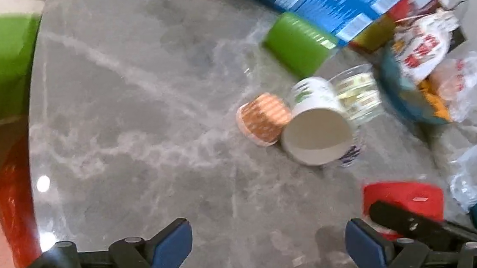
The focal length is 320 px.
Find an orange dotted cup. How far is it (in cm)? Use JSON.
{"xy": [262, 118], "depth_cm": 28.3}
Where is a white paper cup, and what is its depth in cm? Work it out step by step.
Position in the image: (318, 133)
Edge pixels: (281, 138), (343, 108)
Span in the image = √((343 - 281)² + (138 - 108)²) = 69 px
True span ≈ 6.5 cm
Depth = focal length · true span / span in the image = 320 · 6.5 / 69 = 30.1 cm
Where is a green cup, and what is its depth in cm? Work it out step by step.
Position in the image: (294, 42)
Edge pixels: (275, 22), (322, 63)
Span in the image = √((322 - 275)² + (63 - 22)²) = 62 px
True span ≈ 8.1 cm
Depth = focal length · true span / span in the image = 320 · 8.1 / 62 = 41.8 cm
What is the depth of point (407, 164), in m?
0.531
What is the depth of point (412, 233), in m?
0.184
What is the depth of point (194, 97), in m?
0.274
